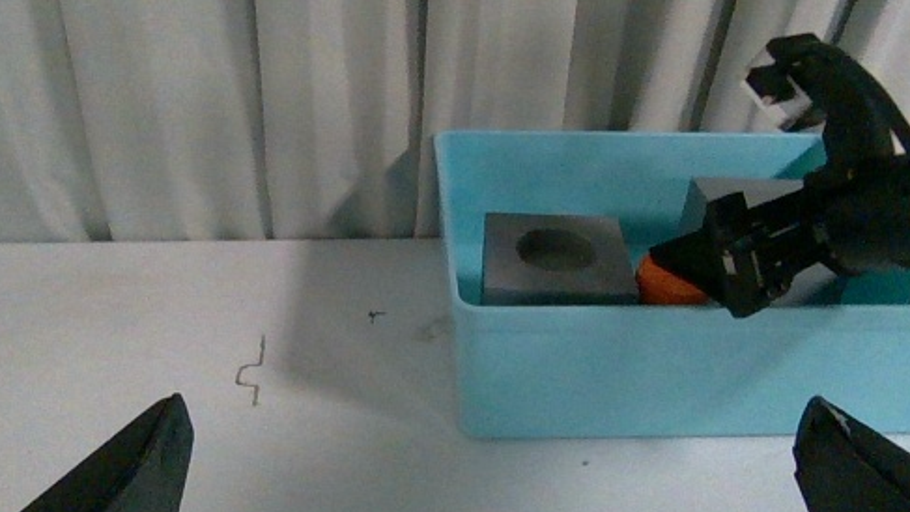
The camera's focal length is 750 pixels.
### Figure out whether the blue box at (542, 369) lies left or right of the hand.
right

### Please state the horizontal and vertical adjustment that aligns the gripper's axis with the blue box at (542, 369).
right by 6.4 cm and down by 19.1 cm

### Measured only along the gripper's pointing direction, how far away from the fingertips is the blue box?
24.2 cm

